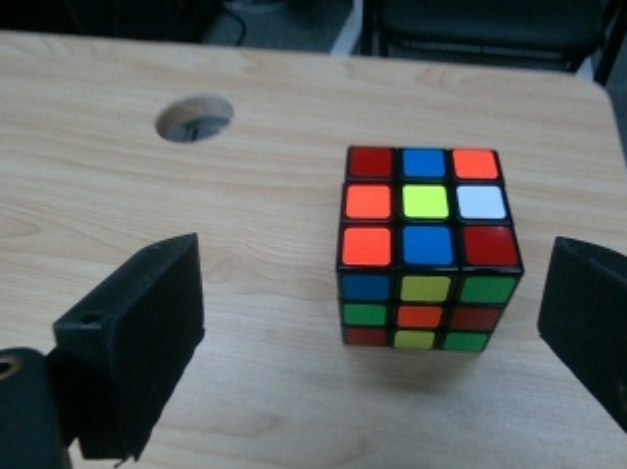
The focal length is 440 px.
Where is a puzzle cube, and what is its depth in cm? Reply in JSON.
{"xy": [429, 251], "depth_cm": 13.4}
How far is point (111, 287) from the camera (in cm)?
7.4
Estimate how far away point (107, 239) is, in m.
0.218
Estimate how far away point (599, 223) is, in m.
0.205
